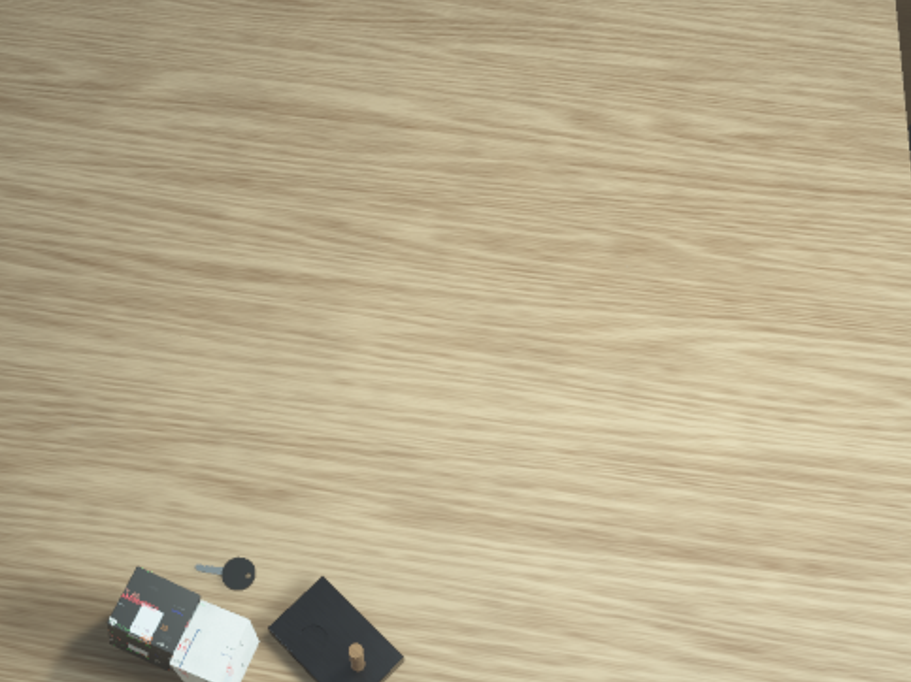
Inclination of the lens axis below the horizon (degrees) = 60
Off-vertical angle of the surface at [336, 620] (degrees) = 90
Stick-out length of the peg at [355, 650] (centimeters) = 4.1
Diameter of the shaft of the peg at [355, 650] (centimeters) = 1.0
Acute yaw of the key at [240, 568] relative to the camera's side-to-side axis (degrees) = 12
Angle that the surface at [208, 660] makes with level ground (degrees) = 0
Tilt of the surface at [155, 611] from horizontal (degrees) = 14
